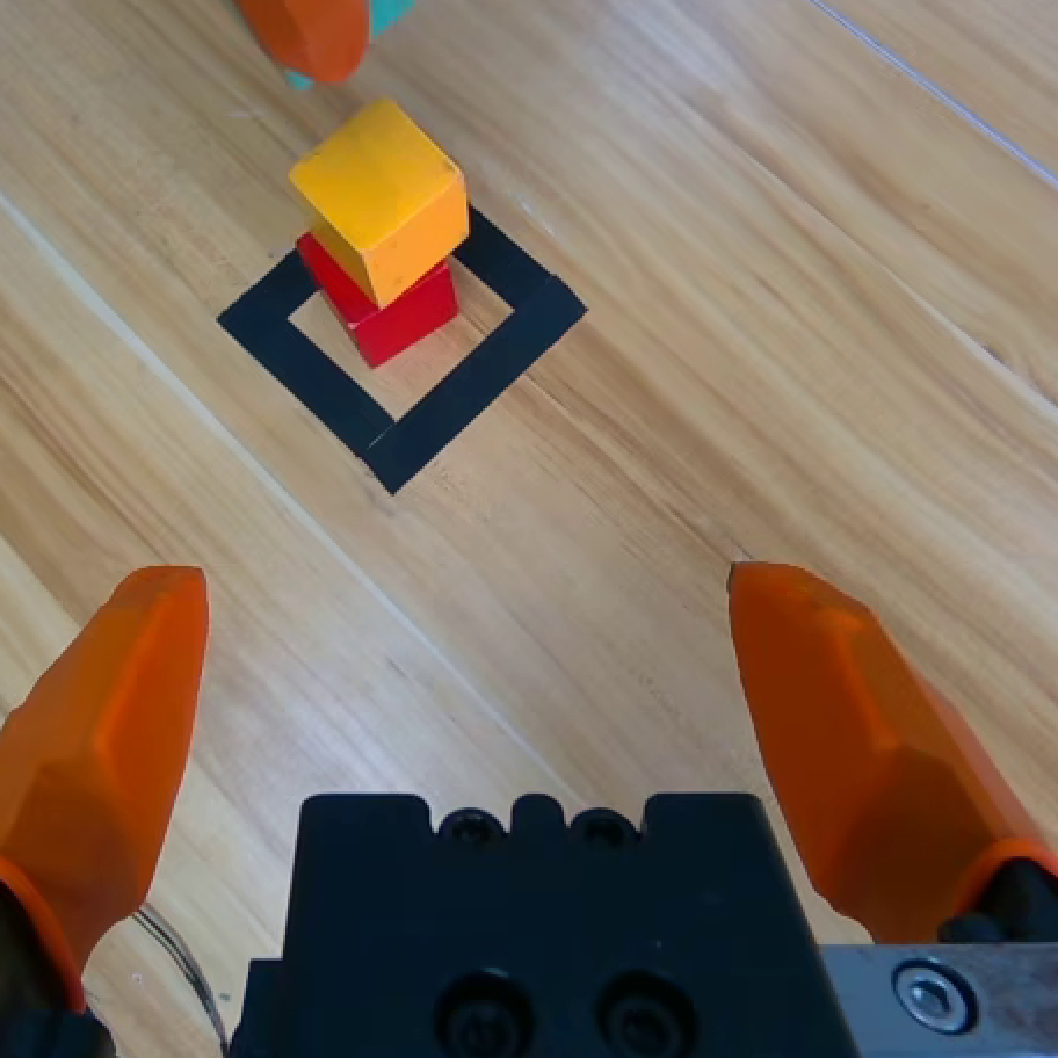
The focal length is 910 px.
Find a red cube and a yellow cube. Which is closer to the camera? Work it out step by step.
Red cube: pixel (383, 330), depth ≈ 32.3 cm
Yellow cube: pixel (379, 189), depth ≈ 27.3 cm
Compare the depths: 27.3 < 32.3
Closer to the camera: yellow cube
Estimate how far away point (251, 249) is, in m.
0.362
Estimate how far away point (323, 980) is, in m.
0.068
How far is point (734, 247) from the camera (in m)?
0.342
